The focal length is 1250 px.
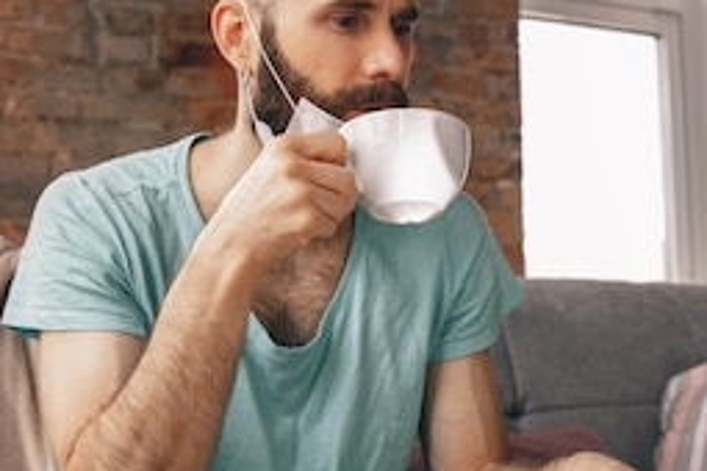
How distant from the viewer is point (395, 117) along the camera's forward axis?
1104mm

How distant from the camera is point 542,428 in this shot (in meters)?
1.97

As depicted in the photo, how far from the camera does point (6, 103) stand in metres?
3.07

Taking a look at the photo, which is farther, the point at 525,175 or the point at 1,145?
the point at 525,175

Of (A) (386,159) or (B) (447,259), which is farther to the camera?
(B) (447,259)

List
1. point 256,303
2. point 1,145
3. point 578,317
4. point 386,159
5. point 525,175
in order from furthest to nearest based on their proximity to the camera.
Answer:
point 525,175
point 1,145
point 578,317
point 256,303
point 386,159

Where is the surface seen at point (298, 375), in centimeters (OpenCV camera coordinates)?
(-6, 14, 126)

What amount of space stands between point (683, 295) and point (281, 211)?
52.2 inches

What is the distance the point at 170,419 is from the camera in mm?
1066

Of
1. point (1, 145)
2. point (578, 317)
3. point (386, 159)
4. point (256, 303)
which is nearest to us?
point (386, 159)

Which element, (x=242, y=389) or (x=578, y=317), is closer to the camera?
(x=242, y=389)

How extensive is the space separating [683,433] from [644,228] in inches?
88.8

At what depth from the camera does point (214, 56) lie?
10.7 ft

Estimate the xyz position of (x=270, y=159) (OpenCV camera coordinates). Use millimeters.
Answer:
(-74, -67, 1125)

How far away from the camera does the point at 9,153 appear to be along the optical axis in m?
3.06

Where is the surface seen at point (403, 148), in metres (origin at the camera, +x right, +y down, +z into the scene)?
(0.04, -0.07, 1.09)

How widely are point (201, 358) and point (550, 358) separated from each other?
3.45 feet

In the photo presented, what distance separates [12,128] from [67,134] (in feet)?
0.43

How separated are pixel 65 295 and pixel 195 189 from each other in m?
0.22

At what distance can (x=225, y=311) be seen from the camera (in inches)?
43.6

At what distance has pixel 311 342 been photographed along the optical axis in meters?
1.26

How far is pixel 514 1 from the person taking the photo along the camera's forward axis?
143 inches

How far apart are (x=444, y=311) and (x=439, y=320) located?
1 cm
